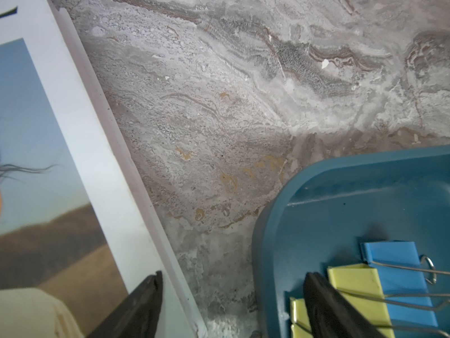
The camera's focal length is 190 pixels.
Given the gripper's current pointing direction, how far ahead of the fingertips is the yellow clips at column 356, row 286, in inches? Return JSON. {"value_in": 0.8}
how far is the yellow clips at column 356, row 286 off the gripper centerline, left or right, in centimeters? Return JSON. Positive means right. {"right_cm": 8.5}
